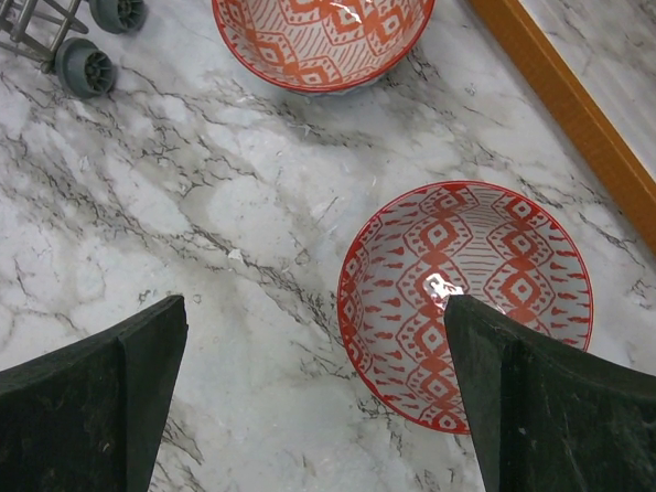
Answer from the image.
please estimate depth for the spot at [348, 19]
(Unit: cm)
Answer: Approximately 27 cm.
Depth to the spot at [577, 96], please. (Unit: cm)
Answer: Roughly 23 cm.
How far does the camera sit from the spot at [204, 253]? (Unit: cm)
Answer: I'd say 28 cm.
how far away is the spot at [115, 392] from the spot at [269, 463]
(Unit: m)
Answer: Roughly 0.19 m.
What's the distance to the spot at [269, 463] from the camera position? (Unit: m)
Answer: Depth: 0.26 m.
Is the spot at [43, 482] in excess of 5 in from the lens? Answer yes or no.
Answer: No
